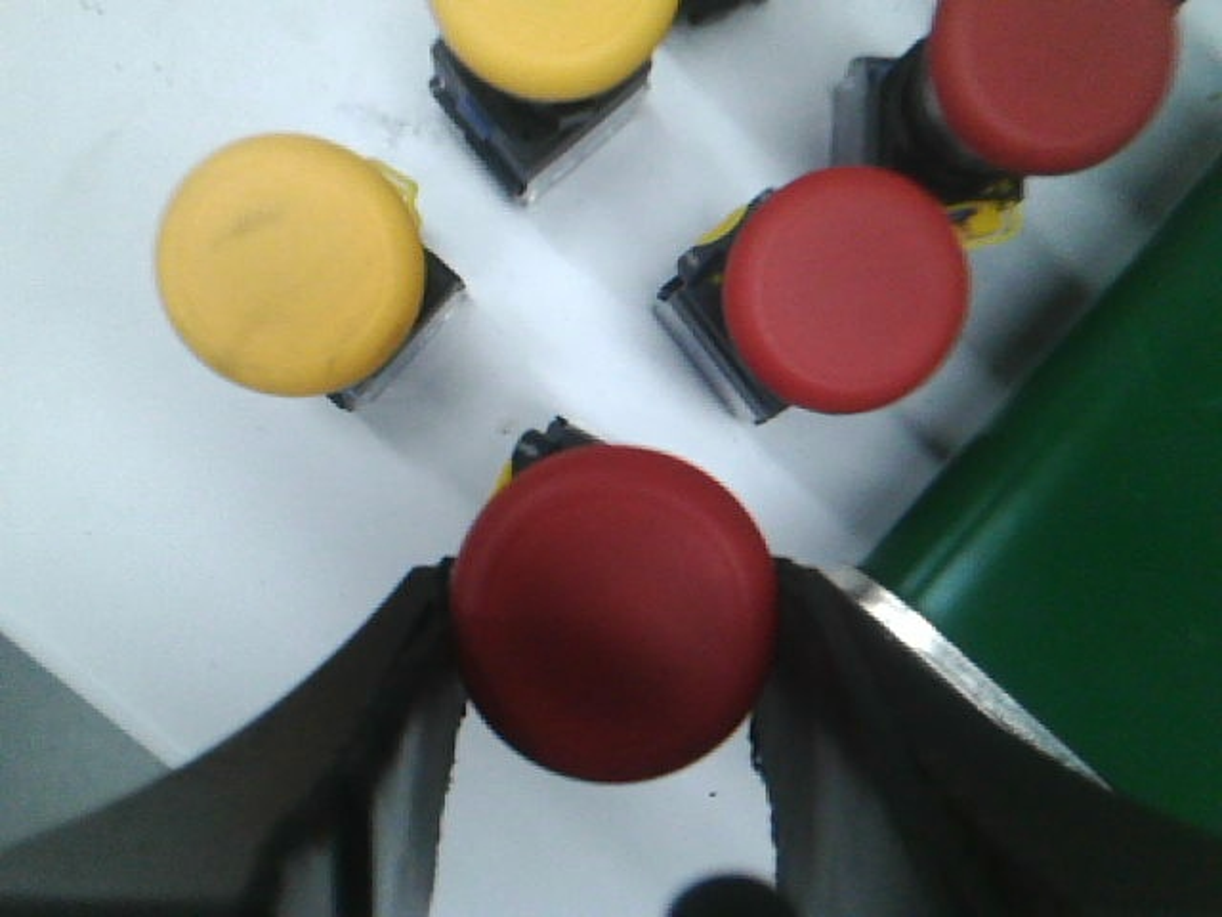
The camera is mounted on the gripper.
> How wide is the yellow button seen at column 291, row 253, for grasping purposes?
~0.038 m
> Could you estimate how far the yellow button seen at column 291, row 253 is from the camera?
~0.138 m
